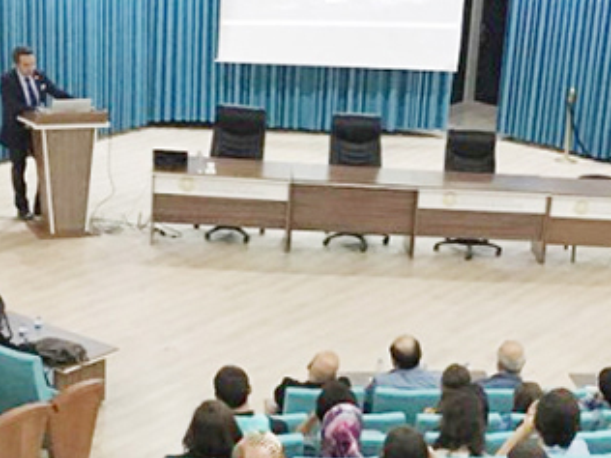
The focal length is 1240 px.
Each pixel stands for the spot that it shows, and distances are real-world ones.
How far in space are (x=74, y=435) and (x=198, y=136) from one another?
319 inches

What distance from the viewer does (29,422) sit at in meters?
5.74

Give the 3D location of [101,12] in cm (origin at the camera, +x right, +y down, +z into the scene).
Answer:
(-212, -228, 1331)

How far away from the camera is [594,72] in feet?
46.2

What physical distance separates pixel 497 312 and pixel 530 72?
21.0 ft

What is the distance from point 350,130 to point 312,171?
2.03 ft

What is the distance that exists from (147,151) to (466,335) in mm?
5644

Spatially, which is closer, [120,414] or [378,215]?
[120,414]

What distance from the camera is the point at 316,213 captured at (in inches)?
390

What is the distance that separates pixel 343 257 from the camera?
32.8 ft

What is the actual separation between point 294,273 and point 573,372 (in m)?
2.55

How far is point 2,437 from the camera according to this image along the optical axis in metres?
5.62

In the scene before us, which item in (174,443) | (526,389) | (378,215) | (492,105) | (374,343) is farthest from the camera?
(492,105)

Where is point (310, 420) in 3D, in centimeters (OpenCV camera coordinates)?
(3, 78, 508)

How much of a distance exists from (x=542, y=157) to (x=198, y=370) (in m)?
7.48

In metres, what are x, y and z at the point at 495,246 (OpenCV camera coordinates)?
(1.62, 0.15, 10.40)

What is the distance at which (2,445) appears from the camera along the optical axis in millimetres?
5632

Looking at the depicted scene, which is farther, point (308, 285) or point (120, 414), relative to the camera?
point (308, 285)

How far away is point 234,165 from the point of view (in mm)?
10099

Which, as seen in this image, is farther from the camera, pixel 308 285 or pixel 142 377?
pixel 308 285

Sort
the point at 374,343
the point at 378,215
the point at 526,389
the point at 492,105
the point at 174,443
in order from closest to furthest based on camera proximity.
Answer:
the point at 526,389, the point at 174,443, the point at 374,343, the point at 378,215, the point at 492,105

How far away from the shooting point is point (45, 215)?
10.0 meters

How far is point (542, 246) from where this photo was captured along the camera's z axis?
10.0 metres
